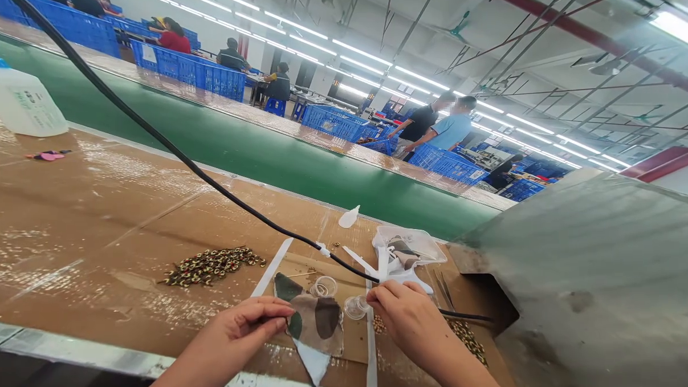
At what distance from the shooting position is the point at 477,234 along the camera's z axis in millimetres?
517

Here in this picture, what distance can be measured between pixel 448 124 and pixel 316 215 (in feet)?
6.425

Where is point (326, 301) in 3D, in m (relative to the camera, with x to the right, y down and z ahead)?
(-0.028, 0.223, 0.289)

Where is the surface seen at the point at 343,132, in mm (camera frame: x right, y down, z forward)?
(-3, -607, 1331)

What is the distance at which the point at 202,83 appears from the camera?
1212 mm

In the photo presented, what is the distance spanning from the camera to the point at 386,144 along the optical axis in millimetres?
2247

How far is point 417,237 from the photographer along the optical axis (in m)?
0.521

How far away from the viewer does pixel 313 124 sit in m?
1.308

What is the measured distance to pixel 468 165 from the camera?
1510 millimetres

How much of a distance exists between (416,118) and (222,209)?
104.54 inches

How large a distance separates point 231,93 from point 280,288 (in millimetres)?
2004

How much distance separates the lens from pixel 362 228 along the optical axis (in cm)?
50.4

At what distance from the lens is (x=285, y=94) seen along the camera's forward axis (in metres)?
2.994

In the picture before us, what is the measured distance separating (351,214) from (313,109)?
1200 millimetres

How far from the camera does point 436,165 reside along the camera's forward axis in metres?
1.496

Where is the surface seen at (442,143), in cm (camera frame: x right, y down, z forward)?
(100.8, -68.5, 186.6)

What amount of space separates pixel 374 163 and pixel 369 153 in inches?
6.17

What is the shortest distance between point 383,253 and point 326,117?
1280 millimetres
